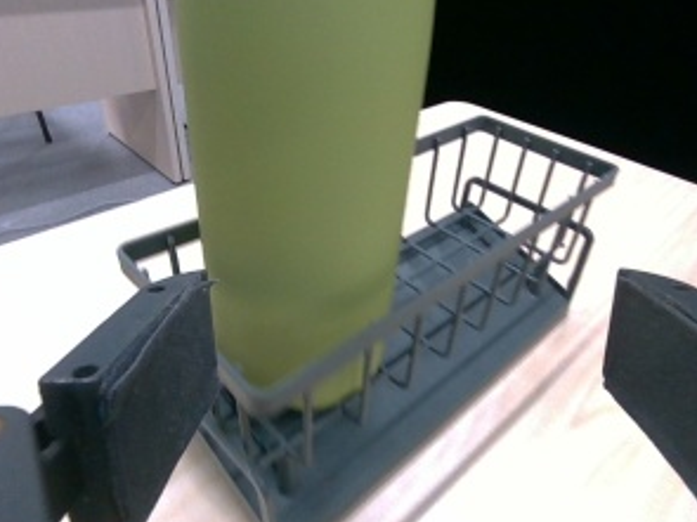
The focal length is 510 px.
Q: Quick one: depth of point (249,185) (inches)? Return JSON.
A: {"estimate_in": 5.6}
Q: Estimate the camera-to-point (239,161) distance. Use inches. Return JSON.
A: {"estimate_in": 5.4}
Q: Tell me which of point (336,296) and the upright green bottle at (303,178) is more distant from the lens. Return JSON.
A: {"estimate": "point (336,296)"}
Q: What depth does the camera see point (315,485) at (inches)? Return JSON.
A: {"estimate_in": 8.3}
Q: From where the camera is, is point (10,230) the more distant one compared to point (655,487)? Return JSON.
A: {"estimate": true}
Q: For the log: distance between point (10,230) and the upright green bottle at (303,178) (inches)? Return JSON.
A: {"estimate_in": 67.4}
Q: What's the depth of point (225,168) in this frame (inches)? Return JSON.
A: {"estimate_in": 5.6}
